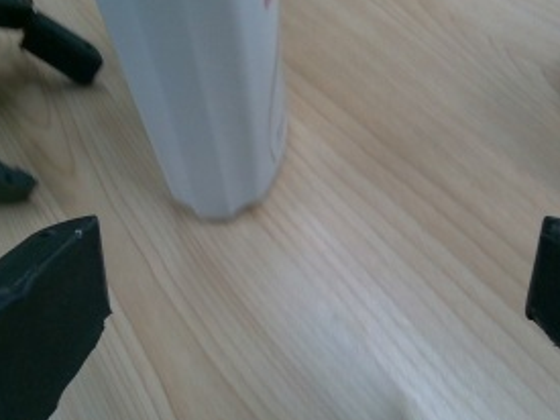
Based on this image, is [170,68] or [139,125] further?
[139,125]

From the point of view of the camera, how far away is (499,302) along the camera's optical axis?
17.0cm

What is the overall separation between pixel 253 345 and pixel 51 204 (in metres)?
0.120

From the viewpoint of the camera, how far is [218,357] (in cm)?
16.5

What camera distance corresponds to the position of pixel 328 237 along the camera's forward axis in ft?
0.623

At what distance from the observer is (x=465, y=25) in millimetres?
263

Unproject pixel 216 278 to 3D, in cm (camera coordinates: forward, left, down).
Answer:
(18.3, 2.6, 2.8)

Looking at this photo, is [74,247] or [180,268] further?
[180,268]

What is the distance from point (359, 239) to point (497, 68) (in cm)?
13.5

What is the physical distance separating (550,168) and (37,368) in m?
0.216

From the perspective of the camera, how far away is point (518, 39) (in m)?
0.254

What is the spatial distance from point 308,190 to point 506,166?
0.303 ft

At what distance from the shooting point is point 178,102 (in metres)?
0.147

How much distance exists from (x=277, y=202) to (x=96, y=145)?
0.336 feet

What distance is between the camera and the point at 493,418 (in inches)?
5.84

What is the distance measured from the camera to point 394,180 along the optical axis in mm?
205

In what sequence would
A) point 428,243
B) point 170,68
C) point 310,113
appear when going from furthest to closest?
point 310,113 → point 428,243 → point 170,68

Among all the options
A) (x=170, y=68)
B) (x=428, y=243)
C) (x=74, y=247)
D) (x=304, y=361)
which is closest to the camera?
(x=74, y=247)

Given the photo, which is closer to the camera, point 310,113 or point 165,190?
point 165,190

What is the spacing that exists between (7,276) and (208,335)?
0.372ft

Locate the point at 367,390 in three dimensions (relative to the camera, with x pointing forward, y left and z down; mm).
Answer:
(155, -31, 63)

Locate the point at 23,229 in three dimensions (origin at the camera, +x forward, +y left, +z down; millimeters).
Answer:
(203, 119, 9)

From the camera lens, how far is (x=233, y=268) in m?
0.185
